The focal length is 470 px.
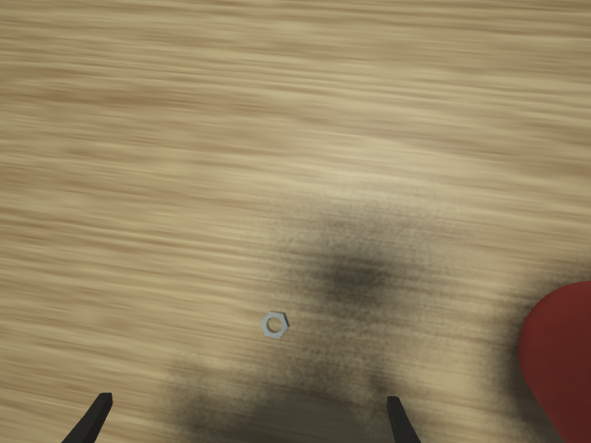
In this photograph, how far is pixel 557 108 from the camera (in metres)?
0.178

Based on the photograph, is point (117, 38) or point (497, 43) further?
point (117, 38)

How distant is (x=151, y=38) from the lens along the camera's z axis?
0.202m

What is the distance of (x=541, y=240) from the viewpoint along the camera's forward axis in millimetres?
177

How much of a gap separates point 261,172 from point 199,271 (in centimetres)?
4.8

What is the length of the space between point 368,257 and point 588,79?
0.106 m

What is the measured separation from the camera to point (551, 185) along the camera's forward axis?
0.583 ft

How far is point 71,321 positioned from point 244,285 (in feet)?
0.253

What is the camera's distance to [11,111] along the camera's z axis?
0.210m

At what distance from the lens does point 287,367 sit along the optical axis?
18.9cm

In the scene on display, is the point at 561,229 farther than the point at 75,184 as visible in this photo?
No

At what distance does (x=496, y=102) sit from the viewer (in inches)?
7.14

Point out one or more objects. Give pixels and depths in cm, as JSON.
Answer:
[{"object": "nut", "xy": [270, 331], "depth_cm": 18.7}]

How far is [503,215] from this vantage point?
0.180m

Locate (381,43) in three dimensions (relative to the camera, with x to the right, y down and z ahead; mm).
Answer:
(34, -71, 188)

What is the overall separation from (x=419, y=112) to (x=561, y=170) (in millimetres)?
57

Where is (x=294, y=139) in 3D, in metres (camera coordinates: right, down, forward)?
(-0.001, -0.033, 0.192)
